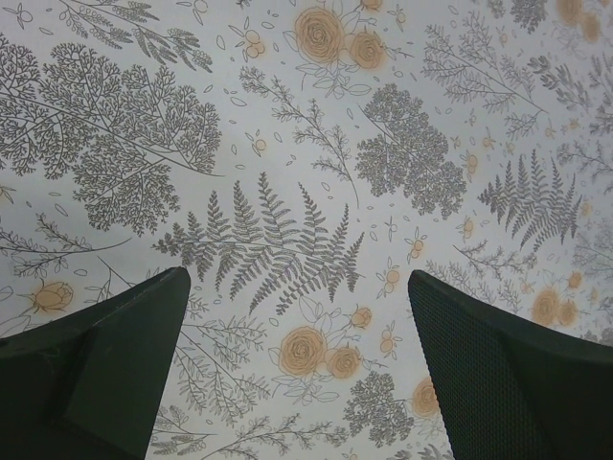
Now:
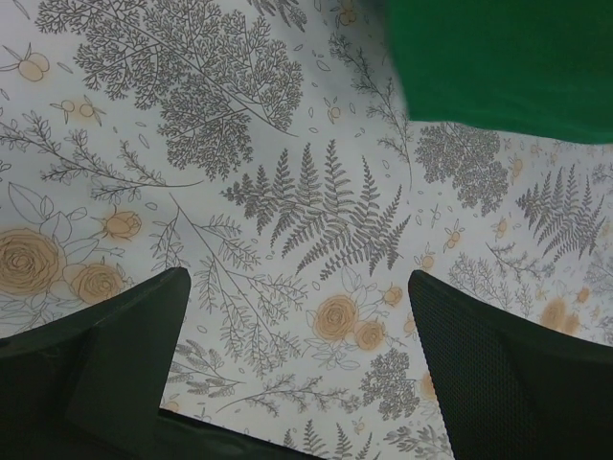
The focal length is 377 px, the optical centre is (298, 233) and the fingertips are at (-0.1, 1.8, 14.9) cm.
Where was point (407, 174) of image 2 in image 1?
[352, 192]
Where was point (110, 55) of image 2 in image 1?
[10, 132]
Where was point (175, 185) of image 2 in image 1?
[102, 247]
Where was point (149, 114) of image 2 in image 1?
[62, 182]
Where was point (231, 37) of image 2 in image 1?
[135, 92]
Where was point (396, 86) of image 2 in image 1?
[321, 107]
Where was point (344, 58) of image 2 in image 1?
[259, 89]
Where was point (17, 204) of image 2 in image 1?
out of view
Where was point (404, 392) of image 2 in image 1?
[395, 414]
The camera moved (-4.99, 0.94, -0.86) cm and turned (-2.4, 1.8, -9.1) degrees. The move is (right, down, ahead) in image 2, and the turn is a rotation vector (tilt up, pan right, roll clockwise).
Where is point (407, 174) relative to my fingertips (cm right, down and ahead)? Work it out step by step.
Match in image 1: (352, 192)
Lens distortion: small
Without the rotation = (352, 192) rotated by (2.4, -1.8, 9.1) degrees = (347, 184)
Shift in x = 347 - 407 = -60 px
Pixels from centre = 347 - 298 = 49 px
Depth = (focal length × move right - pixels from centre × move ahead) / shift = (377 × (-4.99) - 49 × (-0.86)) / (-60) = (-1881.23 - (-42.14)) / (-60) = -1839.09 / (-60) = 30.7 cm
Right of the camera = (x - centre x) × depth / focal length = (407 - 298) × 30.7 / 377 = 8.9 cm
Down from the camera = (y - centre y) × depth / focal length = (174 - 233) × 30.7 / 377 = -4.8 cm
Offset = (right, down, depth) - fingertips = (8.9, -4.8, 30.7) - (-0.1, 1.8, 14.9) = (9.0, -6.6, 15.8) cm
Would the fingertips close on that exact spot? no
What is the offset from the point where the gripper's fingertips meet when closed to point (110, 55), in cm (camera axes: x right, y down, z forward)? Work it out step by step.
Match in image 1: (10, 132)
Lens distortion: small
Without the rotation = (10, 132) rotated by (2.4, -1.8, 9.1) degrees = (8, 65)
Shift in x = 8 - 110 = -102 px
Pixels from centre = 8 - 298 = -290 px
Depth = (focal length × move right - pixels from centre × move ahead) / shift = (377 × (-4.99) - (-290) × (-0.86)) / (-102) = (-1881.23 - 249.4) / (-102) = -2130.63 / (-102) = 20.9 cm
Right of the camera ≈ -10.6 cm
Down from the camera ≈ -10.0 cm
Offset = (right, down, depth) - fingertips = (-10.6, -10.0, 20.9) - (-0.1, 1.8, 14.9) = (-10.5, -11.8, 6.0) cm
Would the fingertips close on that exact spot? no
